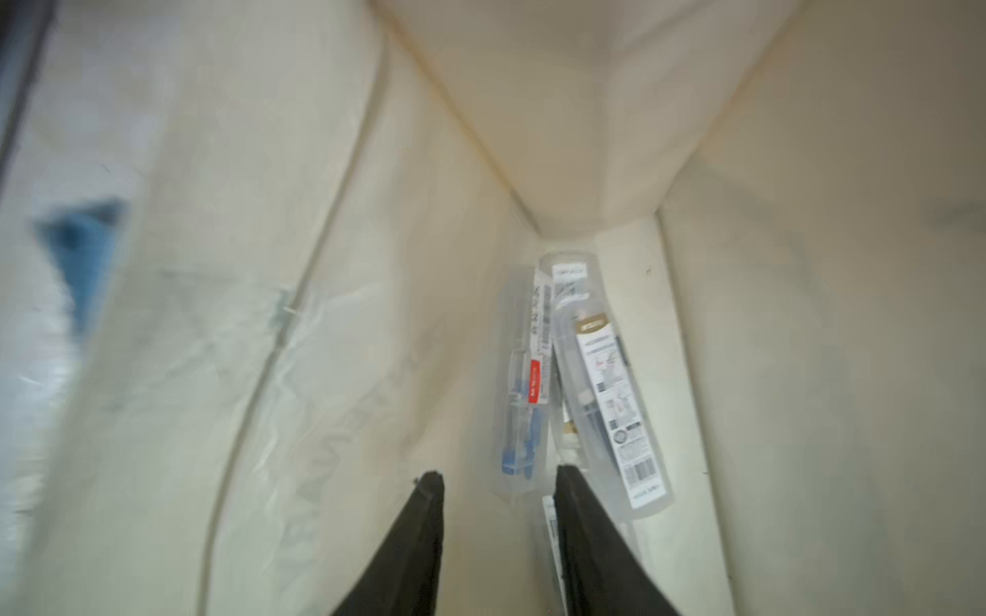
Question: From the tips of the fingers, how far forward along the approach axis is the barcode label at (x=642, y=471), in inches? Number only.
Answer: 3.2

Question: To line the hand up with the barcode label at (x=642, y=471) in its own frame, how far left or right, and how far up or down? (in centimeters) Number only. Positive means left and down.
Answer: -8.8, 8.9

